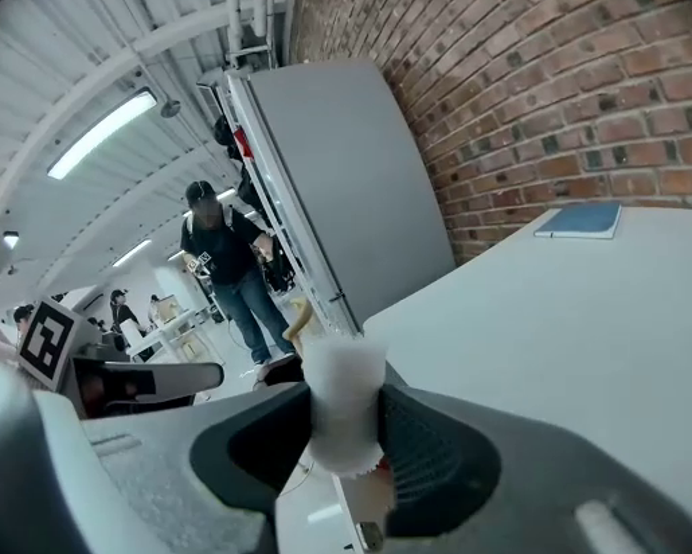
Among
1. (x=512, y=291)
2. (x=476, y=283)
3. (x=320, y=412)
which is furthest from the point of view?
(x=476, y=283)

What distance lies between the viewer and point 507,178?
48.3cm

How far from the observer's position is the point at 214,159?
274.8cm

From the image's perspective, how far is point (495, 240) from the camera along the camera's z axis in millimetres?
626

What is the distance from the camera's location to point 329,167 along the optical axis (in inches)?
23.68

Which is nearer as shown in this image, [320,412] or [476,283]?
[320,412]

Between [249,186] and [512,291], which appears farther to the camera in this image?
[249,186]

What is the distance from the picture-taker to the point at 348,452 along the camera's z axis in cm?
8.2

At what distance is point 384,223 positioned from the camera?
67.5cm

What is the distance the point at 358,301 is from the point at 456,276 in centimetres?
40.4

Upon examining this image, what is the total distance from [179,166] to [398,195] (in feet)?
11.564

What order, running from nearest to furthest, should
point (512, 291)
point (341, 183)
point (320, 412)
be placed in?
point (320, 412) → point (512, 291) → point (341, 183)

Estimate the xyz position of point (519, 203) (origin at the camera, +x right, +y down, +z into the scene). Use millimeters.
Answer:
(515, -226, 484)

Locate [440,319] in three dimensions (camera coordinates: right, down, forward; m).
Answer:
(0.117, 0.052, 0.235)

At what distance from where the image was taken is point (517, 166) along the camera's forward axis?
43.4cm

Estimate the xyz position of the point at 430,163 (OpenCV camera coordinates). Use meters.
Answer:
(0.340, -0.464, 0.737)

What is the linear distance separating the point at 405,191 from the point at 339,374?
72.2 cm

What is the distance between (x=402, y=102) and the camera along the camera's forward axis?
2.233 ft

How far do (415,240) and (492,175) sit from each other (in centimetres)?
33.7

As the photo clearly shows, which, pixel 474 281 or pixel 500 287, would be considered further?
pixel 474 281

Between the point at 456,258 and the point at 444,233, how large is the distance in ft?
0.596

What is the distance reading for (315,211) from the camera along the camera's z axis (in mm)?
608

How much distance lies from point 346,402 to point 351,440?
0.076 ft
